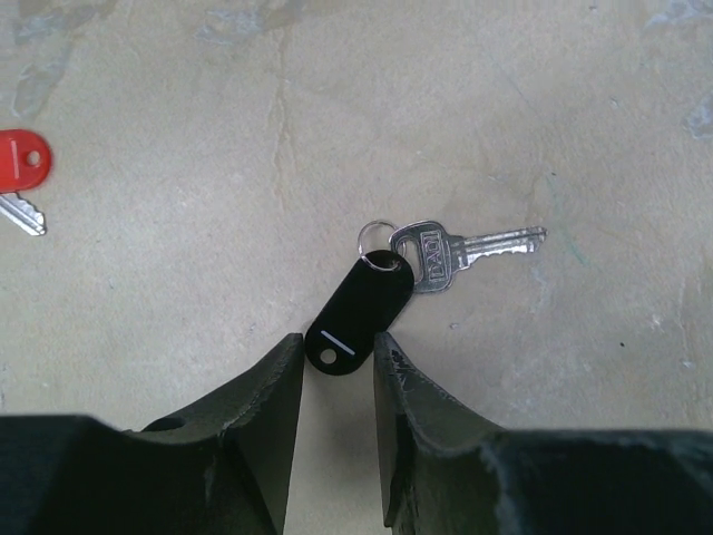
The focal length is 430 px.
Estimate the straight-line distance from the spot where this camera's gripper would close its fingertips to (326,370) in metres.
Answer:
0.01

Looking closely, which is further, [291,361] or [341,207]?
[341,207]

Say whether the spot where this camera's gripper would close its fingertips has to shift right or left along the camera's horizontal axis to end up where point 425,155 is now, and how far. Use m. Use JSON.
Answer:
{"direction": "right", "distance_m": 0.030}

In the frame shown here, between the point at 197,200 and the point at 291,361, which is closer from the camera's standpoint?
the point at 291,361

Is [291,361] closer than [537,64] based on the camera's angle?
Yes

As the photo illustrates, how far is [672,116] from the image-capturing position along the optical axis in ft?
0.47

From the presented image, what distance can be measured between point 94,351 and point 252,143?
97 mm

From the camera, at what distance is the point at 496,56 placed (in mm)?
146

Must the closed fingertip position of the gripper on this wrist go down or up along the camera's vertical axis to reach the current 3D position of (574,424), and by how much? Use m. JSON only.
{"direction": "down", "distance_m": 0.028}

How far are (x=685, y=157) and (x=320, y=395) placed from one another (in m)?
0.15

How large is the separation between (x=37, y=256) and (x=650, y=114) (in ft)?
0.73

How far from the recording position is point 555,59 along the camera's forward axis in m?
0.14

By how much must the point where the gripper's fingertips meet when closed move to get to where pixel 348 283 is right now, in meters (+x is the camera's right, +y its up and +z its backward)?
(0.003, 0.021, -0.001)

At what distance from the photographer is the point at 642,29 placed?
0.14 m

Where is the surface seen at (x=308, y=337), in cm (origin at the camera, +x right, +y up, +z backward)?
(-1.9, -2.3, -15.2)

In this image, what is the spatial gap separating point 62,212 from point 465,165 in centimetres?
14.7

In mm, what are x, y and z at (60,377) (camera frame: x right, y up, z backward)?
(-113, -40, -161)

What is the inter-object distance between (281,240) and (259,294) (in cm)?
2.1

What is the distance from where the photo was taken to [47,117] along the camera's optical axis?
0.517 feet

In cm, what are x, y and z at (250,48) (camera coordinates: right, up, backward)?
(-4.0, 7.9, -15.2)

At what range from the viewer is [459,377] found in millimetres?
151

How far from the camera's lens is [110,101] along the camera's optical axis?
0.16 meters

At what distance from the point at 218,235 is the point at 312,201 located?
0.04 meters

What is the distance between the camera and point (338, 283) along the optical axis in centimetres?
15.3

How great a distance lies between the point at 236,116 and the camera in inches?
6.03
